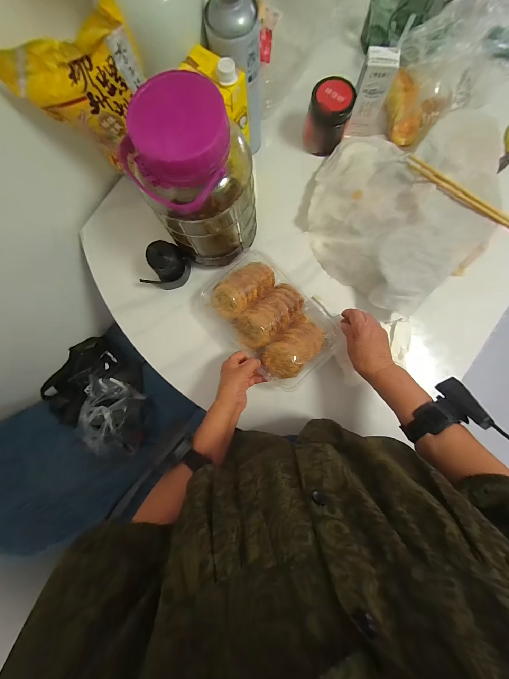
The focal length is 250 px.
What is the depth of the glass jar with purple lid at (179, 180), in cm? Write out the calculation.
Opposite edges: (146, 80), (239, 255)
Real size ≈ 31.4 cm
Size in pixels = √((239 − 146)² + (255 − 80)²) = 198 px
Distance from the camera = focal length × real size / size in pixels = 250 × 31.4 / 198 = 39.6 cm
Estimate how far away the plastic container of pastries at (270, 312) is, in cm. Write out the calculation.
Opposite edges: (228, 270), (313, 369)
Real size ≈ 24.5 cm
Size in pixels = √((313 − 228)² + (369 − 270)²) = 130 px
Distance from the camera = focal length × real size / size in pixels = 250 × 24.5 / 130 = 47.1 cm
